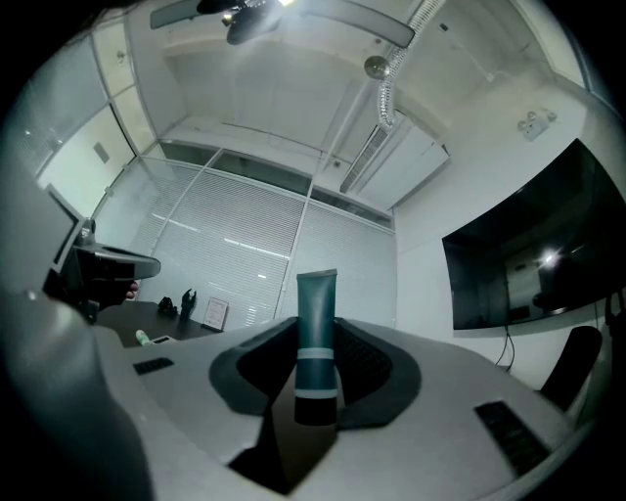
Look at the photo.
**Checking: how far is point (284, 260) from my camera right now? Roughly is fine.**
4 feet

**Give me the range from the camera to point (447, 249). Roughly is fine.**
3 feet

**What distance is point (272, 223) from the camera at? Roughly is fine.**
5 feet

**Estimate the real-world distance between point (209, 139) and point (284, 260). Roughly is fine.**
7 feet

**between point (409, 168) and point (416, 224) which is further from camera**
Point (416, 224)

**Estimate how far from the lens point (209, 139) is. Roughly is fine.**
5 feet

